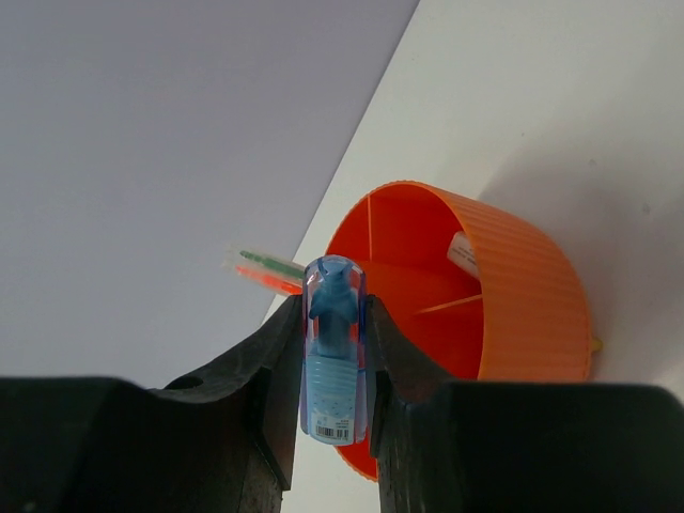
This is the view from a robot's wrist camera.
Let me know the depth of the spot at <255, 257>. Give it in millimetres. Estimated at 218 millimetres.
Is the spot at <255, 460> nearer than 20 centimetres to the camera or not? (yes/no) yes
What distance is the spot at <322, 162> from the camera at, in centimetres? 47.9 centimetres or so.
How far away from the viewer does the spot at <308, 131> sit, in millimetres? Approximately 451 millimetres.
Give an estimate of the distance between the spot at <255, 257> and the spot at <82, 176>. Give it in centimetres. Somewhere around 30.0 centimetres.
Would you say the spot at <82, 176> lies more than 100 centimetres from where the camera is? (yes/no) no
